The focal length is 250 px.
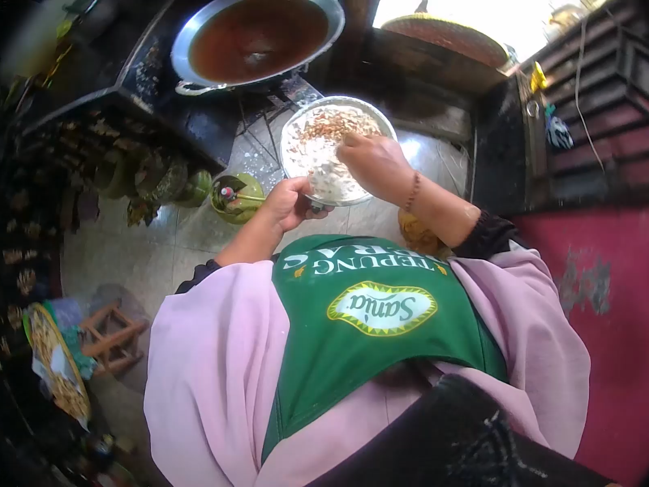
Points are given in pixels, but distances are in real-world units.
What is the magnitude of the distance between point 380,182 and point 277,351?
0.237m

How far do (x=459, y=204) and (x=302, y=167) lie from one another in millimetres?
249

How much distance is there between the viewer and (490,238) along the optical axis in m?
0.273

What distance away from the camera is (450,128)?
1.239 m

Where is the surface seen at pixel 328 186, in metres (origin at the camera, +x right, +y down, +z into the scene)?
(0.006, -0.094, 0.405)

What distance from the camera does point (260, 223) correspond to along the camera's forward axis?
0.356 meters

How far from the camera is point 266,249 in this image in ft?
1.228

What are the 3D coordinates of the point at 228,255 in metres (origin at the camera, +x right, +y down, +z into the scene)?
(-0.144, 0.018, 0.355)

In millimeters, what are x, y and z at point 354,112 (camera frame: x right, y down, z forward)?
(49, -224, 385)

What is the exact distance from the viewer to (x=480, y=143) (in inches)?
44.00

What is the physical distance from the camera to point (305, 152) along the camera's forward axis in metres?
0.399

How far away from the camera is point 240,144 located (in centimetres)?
131.7

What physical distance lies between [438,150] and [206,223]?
1.445 m

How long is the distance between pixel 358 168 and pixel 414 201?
8.5 cm

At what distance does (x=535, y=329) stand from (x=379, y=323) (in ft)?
0.491

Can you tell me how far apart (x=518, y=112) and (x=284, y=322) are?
1.251 metres

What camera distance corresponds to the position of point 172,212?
132.5 cm

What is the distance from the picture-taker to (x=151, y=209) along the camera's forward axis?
49.60 inches
